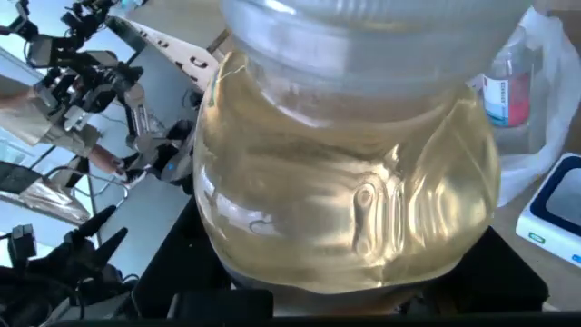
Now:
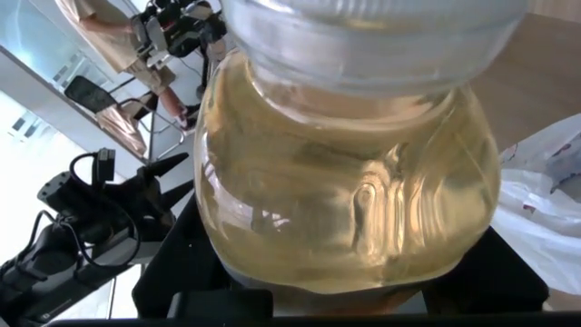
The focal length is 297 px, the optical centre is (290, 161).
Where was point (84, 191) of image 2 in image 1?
[6, 275]
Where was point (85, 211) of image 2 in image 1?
[12, 295]
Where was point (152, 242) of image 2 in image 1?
[99, 303]
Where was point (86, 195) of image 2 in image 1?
[9, 279]
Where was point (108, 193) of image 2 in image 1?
[34, 269]
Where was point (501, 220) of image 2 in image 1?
hidden
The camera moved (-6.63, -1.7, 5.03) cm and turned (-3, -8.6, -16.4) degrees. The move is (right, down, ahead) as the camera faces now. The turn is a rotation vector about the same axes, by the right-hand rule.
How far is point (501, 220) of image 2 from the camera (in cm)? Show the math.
Match in image 1: hidden, so can't triangulate
Depth by eye ~ 40.3 cm
